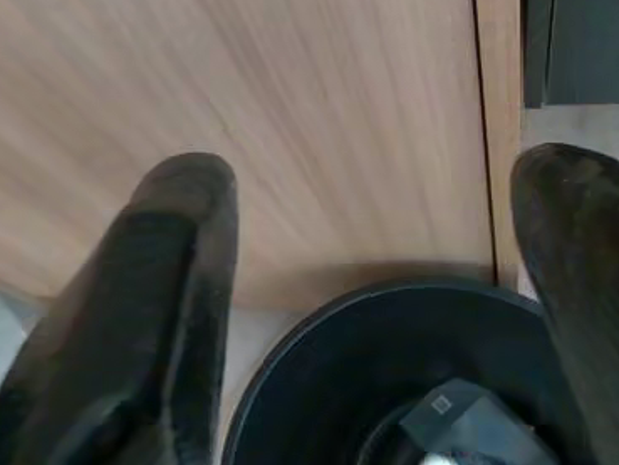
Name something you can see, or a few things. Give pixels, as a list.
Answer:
- black rubbish bin [301,454]

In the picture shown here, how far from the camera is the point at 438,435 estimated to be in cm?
73.3

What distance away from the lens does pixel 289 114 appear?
1.045 ft

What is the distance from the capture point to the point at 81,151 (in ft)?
1.309

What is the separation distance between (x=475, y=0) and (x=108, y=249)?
0.195 m

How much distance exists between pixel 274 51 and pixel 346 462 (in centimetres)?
53.7

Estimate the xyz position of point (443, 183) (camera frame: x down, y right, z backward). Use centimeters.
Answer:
(-2.7, 7.2, -37.0)

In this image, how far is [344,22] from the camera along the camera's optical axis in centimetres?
24.7

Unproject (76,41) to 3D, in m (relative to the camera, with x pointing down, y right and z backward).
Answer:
(-0.082, -0.100, -0.284)

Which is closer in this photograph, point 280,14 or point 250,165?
point 280,14

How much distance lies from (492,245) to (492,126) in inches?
6.37

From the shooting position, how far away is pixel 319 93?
0.297 m

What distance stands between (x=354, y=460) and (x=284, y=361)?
0.866 feet

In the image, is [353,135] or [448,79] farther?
[353,135]

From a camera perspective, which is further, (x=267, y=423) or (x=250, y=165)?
(x=267, y=423)

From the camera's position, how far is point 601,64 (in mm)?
516

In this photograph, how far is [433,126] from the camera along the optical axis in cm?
31.1

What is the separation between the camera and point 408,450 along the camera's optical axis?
74.1 centimetres
